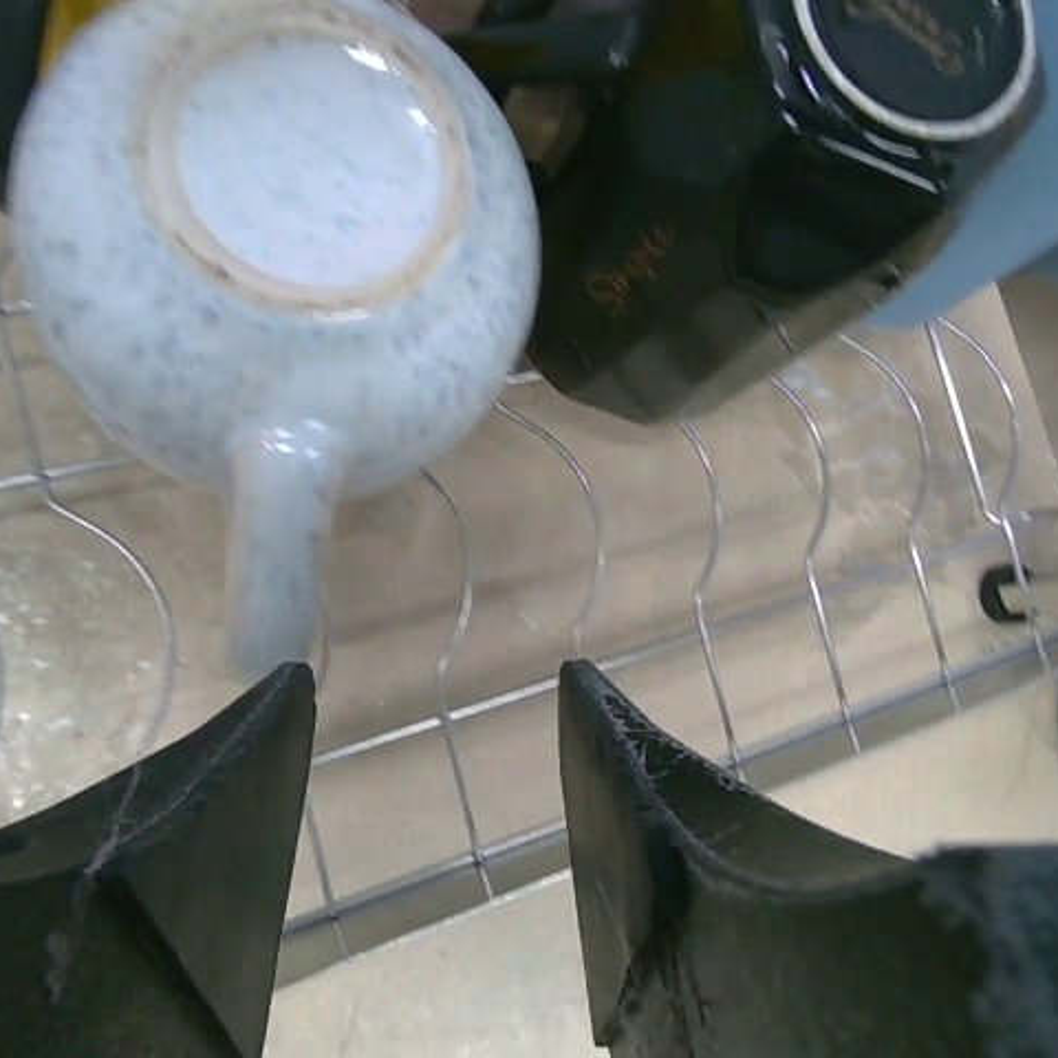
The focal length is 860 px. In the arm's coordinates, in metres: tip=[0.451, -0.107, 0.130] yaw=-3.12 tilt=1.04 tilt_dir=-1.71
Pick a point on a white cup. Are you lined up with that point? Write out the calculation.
White cup: at (274, 208)
Where the gripper would land, going straight down: (352, 690)
Error right in the picture ≈ -0.031 m
Error up in the picture ≈ 0.070 m
Picture right, in the arm's axes = (cos(yaw), sin(yaw)) = (cos(-3.12), sin(-3.12)) = (-1.000, -0.022)
Picture up, in the arm's axes = (-sin(yaw), cos(yaw)) = (0.022, -1.000)
Move = error right · picture right + error up · picture up = -0.031 · (-1.000, -0.022) + 0.070 · (0.022, -1.000) = (0.033, -0.069) m
New position = tip + move = (0.451, -0.107) + (0.033, -0.069) = (0.484, -0.176) m
Distance to move = √(0.033² + (-0.069)²) = 0.076 m
Lined up (within 0.02 m)? 0.076 ≥ 0.02, so no
